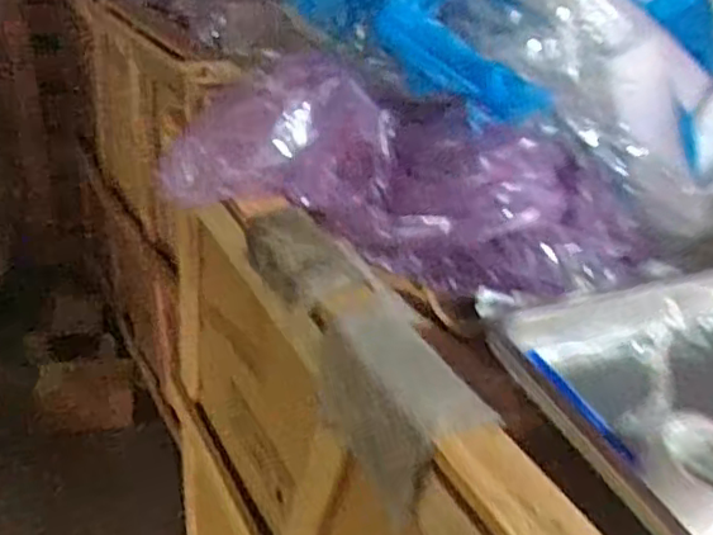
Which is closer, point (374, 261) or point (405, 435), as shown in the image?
point (405, 435)

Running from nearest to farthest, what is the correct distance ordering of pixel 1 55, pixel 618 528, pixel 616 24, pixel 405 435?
1. pixel 618 528
2. pixel 405 435
3. pixel 616 24
4. pixel 1 55

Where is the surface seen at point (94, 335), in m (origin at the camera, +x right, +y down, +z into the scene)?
(-0.732, 0.189, 2.118)

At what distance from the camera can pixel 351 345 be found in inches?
26.18

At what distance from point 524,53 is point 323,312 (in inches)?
15.26

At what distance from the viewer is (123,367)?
82.58 inches

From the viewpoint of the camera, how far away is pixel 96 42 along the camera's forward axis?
169.4cm

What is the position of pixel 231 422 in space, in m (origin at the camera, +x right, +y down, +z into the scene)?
(-0.187, 0.232, 1.130)

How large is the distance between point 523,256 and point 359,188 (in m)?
0.22

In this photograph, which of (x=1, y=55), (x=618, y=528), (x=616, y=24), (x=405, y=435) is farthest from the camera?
(x=1, y=55)

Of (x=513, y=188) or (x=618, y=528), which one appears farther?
(x=513, y=188)

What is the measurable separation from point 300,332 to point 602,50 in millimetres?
461

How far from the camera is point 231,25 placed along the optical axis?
1.18 m

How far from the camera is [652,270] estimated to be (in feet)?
2.96

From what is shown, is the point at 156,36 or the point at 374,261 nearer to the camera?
the point at 374,261

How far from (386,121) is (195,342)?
508mm

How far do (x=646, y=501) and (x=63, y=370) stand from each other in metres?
1.89

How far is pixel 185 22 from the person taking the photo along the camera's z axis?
1.28 meters

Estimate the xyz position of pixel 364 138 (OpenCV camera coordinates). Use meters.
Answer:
(0.009, -0.156, 0.916)

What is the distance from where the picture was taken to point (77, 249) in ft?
7.75

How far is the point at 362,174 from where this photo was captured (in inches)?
36.52

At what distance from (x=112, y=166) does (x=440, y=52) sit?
1146mm

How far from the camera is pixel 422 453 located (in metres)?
0.58
